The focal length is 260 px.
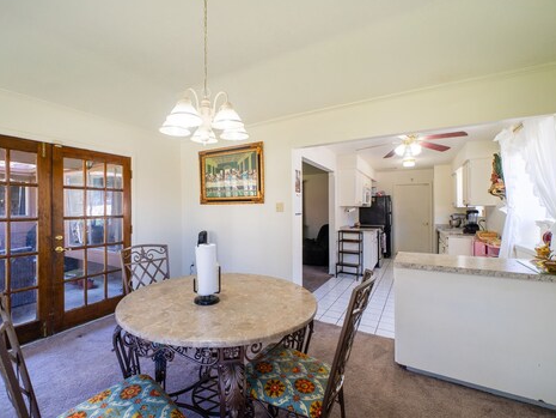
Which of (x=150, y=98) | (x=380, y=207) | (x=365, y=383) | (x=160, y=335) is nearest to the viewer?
(x=160, y=335)

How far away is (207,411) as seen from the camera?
1490mm

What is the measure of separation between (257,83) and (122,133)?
1864 mm

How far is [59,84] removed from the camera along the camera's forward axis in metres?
2.10

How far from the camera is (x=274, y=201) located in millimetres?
3268

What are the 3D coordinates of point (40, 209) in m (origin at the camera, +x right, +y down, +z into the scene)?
(-2.33, 0.00, 2.29)

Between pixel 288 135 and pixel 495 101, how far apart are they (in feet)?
5.92

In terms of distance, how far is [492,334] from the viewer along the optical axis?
6.75 ft

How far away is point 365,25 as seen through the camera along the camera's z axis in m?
1.77

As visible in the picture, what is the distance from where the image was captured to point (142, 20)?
5.05 feet

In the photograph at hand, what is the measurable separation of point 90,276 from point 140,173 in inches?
53.7

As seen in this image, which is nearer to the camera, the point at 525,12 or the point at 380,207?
the point at 525,12

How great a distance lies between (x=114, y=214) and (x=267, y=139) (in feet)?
6.81

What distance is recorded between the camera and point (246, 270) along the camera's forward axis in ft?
11.3

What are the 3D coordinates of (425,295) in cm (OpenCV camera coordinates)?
(111, 66, 222)

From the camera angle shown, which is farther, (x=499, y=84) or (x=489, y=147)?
(x=489, y=147)

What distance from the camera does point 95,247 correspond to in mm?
2748

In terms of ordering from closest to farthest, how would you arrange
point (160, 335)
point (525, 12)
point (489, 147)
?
point (160, 335), point (525, 12), point (489, 147)

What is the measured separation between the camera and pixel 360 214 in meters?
7.13

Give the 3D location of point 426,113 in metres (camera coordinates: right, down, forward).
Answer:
(1.26, -0.85, 2.48)

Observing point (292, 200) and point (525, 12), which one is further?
point (292, 200)

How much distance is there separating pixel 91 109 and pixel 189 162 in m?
1.43

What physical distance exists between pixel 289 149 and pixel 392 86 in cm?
118
